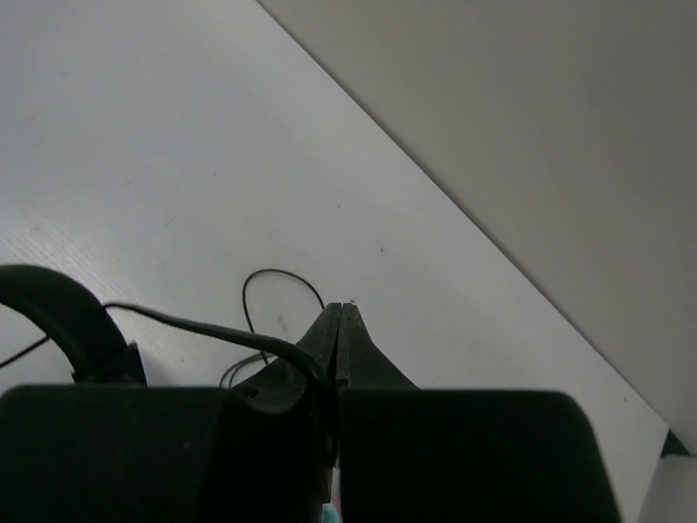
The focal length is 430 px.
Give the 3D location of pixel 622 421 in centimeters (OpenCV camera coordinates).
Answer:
(40.1, 24.7, 64.2)

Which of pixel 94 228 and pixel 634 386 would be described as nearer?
pixel 94 228

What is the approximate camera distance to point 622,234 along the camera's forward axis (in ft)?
1.620

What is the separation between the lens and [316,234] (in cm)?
55.2

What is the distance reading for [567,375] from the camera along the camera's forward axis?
0.630m

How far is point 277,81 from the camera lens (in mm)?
598

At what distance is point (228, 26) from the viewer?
1.956 feet

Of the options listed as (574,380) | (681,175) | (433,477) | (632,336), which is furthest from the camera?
(574,380)

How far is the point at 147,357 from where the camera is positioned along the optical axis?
0.444m

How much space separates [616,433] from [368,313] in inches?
16.86

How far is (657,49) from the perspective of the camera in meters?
0.353

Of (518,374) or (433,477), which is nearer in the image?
(433,477)

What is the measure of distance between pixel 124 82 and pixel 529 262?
1.947 feet

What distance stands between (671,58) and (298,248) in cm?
41.3

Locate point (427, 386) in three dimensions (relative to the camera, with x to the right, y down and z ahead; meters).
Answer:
(0.088, 0.163, 0.546)

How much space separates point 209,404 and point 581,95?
18.96 inches

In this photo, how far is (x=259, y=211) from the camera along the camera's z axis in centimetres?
53.4

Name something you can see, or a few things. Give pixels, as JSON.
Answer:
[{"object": "thin cable", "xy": [196, 324]}]
